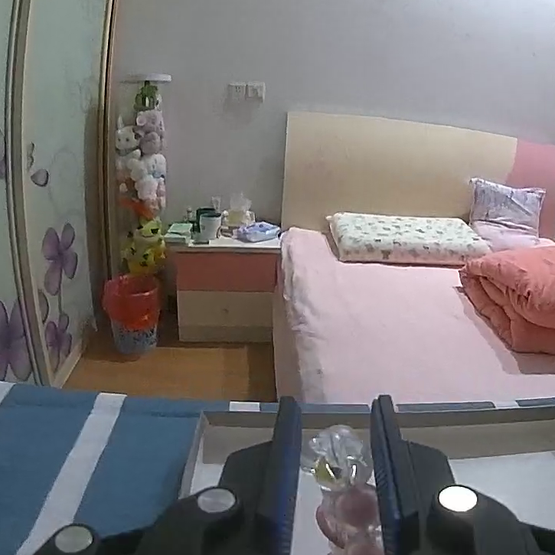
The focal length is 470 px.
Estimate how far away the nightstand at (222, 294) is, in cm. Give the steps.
True size ~ 46.2 cm
Edges: (222, 341), (224, 236)
Apparent size = sqrt((224 - 222)**2 + (341 - 236)**2) = 105 px
Distance = focal length * true size / apparent size = 470 * 46.2 / 105 = 206.8 cm
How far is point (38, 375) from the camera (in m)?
1.414
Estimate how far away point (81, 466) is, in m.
0.310
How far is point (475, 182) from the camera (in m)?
2.183
